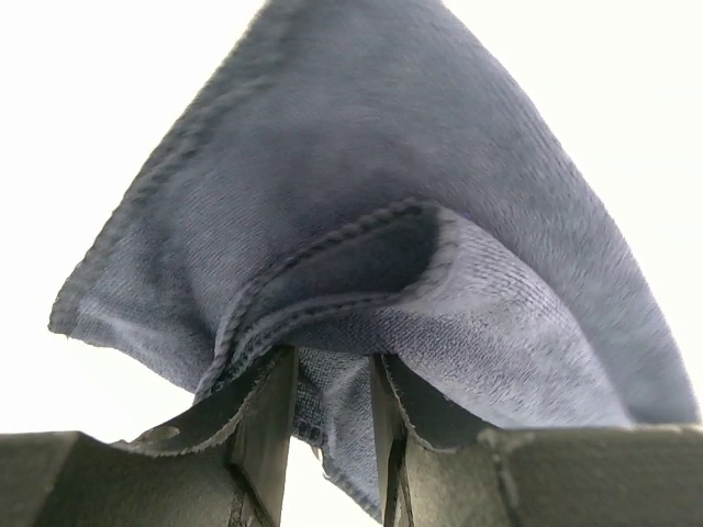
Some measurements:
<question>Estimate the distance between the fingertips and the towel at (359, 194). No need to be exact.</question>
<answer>approximately 5 cm</answer>
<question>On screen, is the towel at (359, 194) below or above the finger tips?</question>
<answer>above</answer>
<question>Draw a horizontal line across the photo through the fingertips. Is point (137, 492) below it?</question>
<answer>yes</answer>
